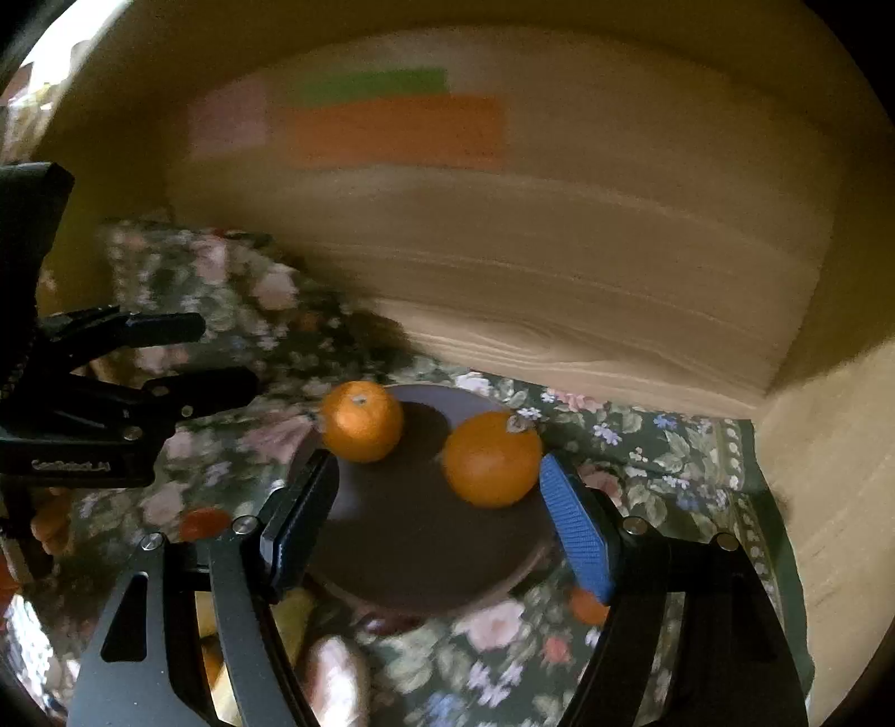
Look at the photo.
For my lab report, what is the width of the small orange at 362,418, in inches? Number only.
2.3
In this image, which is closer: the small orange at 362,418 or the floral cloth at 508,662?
floral cloth
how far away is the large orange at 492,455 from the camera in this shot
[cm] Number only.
20.3
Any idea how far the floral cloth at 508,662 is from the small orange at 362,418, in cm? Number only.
18.2
